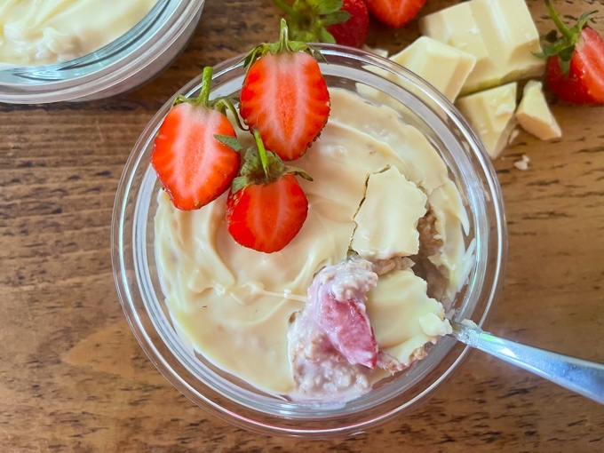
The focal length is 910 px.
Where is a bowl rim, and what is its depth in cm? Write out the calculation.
Location: (244, 415)
Edges: (127, 316), (500, 188)
Span in pixels = sqrt((500 - 127)**2 + (316 - 188)**2) = 394 px
Actual span ~ 11.8 cm
Depth = focal length * actual span / span in pixels = 910 * 11.8 / 394 = 27.3 cm
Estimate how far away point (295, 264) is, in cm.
26.0
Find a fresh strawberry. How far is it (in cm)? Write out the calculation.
Location: (195, 149)
Edges: (188, 210), (206, 67)
Span in pixels = sqrt((206 - 188)**2 + (210 - 67)**2) = 144 px
Actual span ~ 3.9 cm
Depth = focal length * actual span / span in pixels = 910 * 3.9 / 144 = 24.6 cm
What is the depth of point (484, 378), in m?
0.284
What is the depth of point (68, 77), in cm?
26.9
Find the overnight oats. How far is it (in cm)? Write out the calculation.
Location: (328, 261)
Edges: (160, 269), (466, 232)
Span in pixels = sqrt((466 - 160)**2 + (269 - 232)**2) = 308 px
Actual span ~ 8.8 cm
Depth = focal length * actual span / span in pixels = 910 * 8.8 / 308 = 26.0 cm
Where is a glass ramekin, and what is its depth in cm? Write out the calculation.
Location: (232, 388)
Edges: (149, 356), (488, 159)
Span in pixels = sqrt((488 - 149)**2 + (356 - 159)**2) = 392 px
Actual span ~ 11.7 cm
Depth = focal length * actual span / span in pixels = 910 * 11.7 / 392 = 27.2 cm
